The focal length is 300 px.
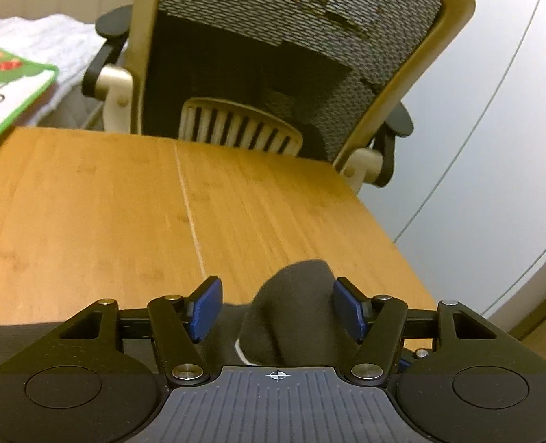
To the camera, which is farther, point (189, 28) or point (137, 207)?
point (189, 28)

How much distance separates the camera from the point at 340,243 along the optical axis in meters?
0.35

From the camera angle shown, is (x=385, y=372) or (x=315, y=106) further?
(x=315, y=106)

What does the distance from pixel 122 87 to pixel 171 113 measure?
0.09m

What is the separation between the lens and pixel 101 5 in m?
0.77

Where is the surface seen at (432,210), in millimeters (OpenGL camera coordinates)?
(463, 27, -800)

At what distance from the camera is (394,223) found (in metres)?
0.94

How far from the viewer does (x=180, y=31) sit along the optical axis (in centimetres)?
36.2

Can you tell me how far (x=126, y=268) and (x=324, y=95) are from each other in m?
0.37

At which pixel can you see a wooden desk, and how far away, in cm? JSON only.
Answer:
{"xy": [93, 206], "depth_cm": 24.3}

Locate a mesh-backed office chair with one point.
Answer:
(296,44)

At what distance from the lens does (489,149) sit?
0.63 meters

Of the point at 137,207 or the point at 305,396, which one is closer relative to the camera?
the point at 305,396

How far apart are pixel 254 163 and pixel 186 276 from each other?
8.64 inches

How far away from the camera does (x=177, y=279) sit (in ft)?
0.75

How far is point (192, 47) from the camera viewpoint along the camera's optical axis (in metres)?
0.38

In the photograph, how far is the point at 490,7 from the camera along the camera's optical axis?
0.56 m

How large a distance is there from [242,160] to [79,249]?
0.25 meters

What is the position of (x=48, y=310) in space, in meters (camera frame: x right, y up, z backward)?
(-0.152, -0.062, -0.160)
